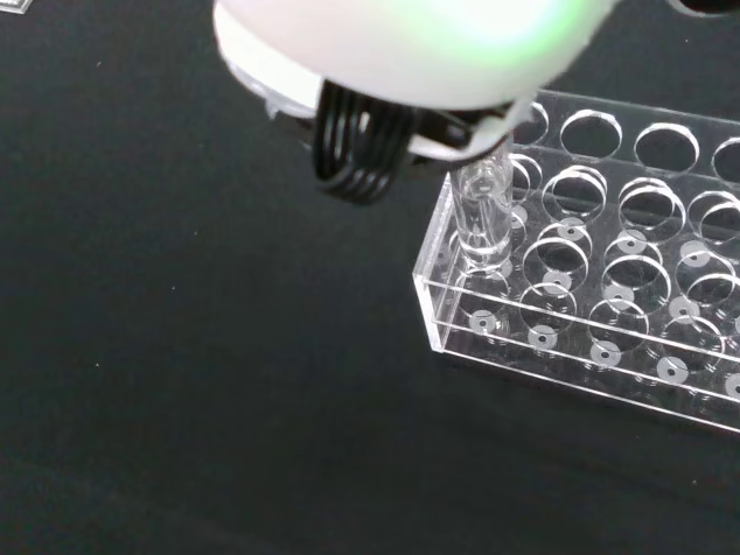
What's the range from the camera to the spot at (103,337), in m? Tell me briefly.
0.319 m, roughly.
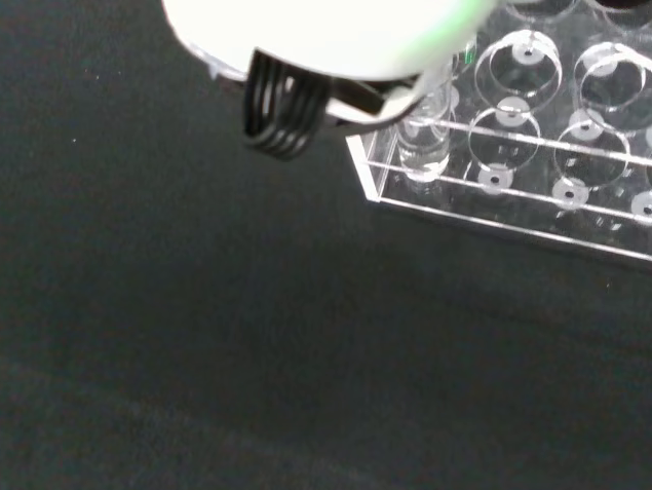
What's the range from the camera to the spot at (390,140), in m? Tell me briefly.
0.218 m, roughly.
